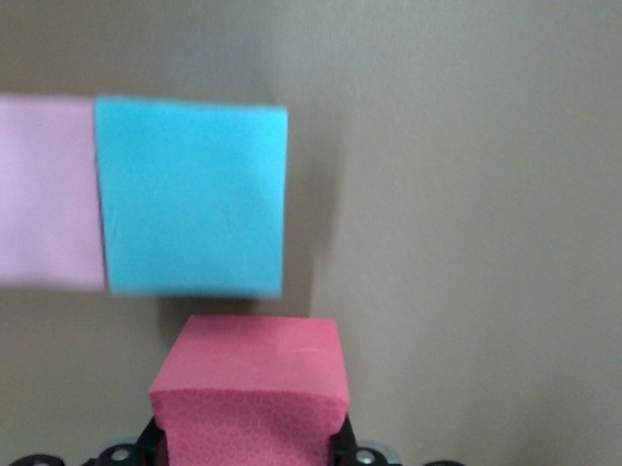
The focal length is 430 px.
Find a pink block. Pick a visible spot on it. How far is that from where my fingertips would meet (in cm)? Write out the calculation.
Where the fingertips would meet: at (254, 432), depth: about 16.4 cm
Pink block: at (249, 393), depth: about 12.9 cm
Ahead = object depth - fingertip depth = 12.9 - 16.4 = -3.5 cm
Right of the fingertips: about 0.1 cm
Down from the fingertips: about -2.5 cm
Total distance = sqrt(ahead^2 + right^2 + down^2) = sqrt((-3.5)^2 + 0.1^2 + (-2.5)^2) = 4.3 cm
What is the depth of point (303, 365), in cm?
14.4
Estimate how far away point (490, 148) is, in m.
0.19
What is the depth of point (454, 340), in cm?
21.9
